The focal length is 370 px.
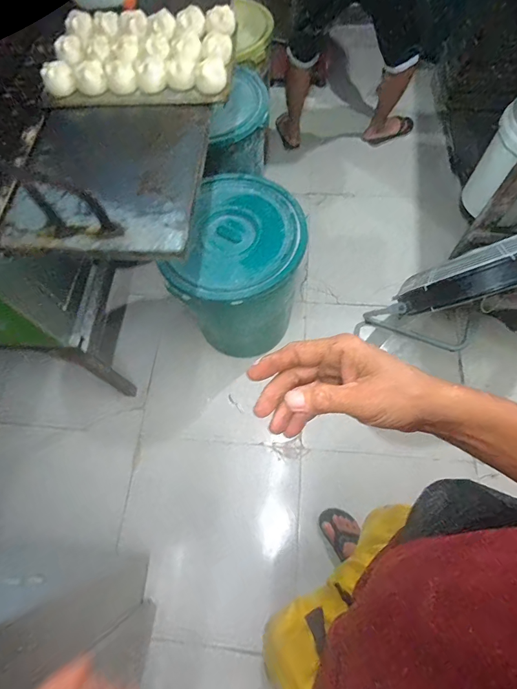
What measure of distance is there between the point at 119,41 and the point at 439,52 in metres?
1.424

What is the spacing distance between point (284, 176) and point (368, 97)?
0.637 metres

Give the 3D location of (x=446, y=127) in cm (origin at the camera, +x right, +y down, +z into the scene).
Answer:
(95.8, -110.3, 186.2)

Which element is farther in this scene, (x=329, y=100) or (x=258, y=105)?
(x=329, y=100)

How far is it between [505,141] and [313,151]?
87.4cm

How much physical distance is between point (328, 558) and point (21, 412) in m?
1.146

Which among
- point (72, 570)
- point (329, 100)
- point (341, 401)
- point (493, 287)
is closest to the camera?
point (341, 401)

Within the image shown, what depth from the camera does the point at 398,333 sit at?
1.412 metres

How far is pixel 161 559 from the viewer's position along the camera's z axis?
1.190m

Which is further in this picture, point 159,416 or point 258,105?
point 159,416

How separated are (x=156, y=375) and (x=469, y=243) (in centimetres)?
132.4

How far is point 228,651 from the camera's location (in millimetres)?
1116

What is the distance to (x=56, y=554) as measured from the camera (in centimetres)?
115.6

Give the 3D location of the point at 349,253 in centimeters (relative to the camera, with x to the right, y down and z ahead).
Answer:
(41.3, -41.4, 165.7)

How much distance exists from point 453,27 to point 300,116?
2.210 feet

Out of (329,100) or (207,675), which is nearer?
(207,675)

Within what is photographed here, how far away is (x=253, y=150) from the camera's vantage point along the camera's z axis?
4.177 feet

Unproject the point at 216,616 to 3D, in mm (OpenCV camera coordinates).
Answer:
(-133, 855, 1154)

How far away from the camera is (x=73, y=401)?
132.3 centimetres

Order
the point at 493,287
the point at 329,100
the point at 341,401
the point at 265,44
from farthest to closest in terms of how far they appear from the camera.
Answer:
1. the point at 329,100
2. the point at 265,44
3. the point at 493,287
4. the point at 341,401

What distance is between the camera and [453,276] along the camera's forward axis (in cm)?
101.6

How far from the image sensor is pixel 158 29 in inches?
33.74

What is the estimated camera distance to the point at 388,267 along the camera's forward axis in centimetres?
161.5
